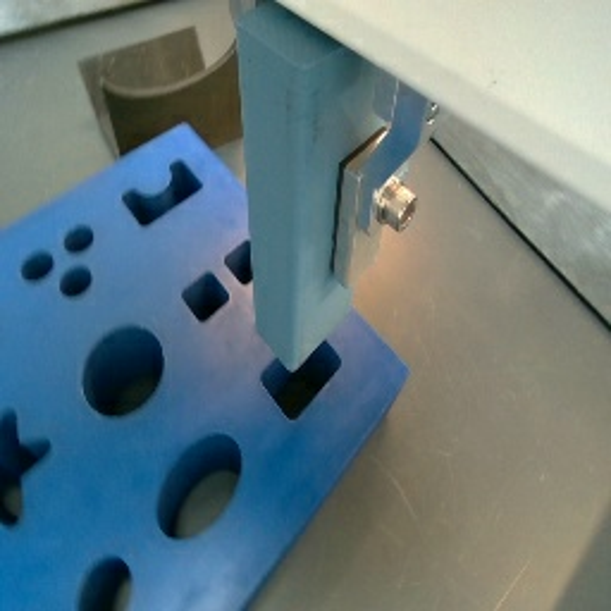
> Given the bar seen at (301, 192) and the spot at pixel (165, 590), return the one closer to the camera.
bar seen at (301, 192)
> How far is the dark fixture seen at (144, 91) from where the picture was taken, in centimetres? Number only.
29.9
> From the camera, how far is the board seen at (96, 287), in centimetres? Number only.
22.7
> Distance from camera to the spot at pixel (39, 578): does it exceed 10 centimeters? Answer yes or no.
Yes.
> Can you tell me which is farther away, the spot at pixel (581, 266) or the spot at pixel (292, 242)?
spot at pixel (581, 266)
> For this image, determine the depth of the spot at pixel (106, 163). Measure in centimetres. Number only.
34.6
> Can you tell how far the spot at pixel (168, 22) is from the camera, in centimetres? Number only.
46.3
